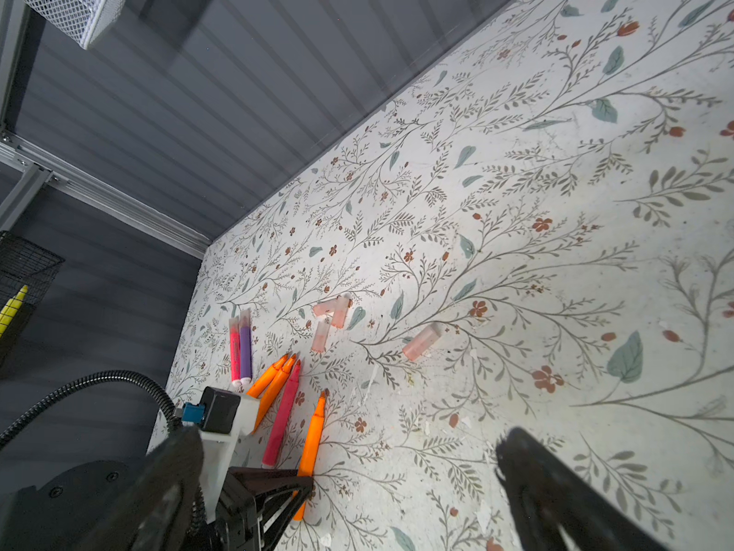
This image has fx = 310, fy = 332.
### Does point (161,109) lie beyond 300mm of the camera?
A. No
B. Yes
B. Yes

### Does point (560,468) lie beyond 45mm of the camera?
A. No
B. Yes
B. Yes

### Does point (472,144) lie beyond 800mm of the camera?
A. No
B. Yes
A. No

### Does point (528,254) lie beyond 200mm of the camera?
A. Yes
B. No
A. Yes

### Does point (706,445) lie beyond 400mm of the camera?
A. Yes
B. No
B. No

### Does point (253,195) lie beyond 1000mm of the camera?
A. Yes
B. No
B. No

